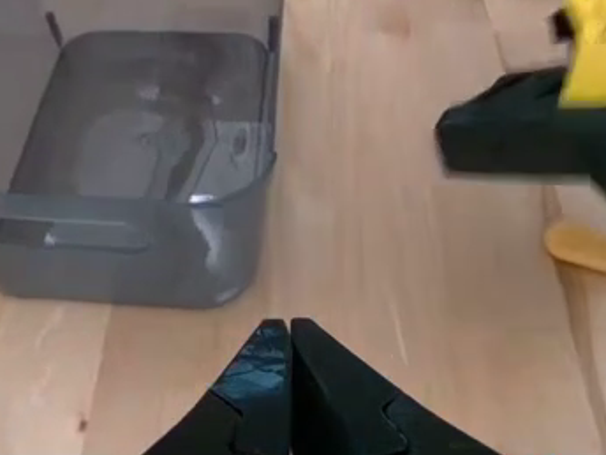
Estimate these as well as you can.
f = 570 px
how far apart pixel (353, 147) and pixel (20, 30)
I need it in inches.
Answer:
I get 7.0 in.
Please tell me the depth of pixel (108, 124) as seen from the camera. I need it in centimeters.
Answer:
I'd say 29.1 cm.
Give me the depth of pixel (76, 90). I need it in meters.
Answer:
Depth: 0.305 m.
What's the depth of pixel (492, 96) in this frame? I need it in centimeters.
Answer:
Looks like 17.8 cm.
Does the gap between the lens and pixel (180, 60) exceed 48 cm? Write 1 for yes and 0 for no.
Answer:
0
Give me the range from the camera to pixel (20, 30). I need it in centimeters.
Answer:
It's 27.3 cm away.
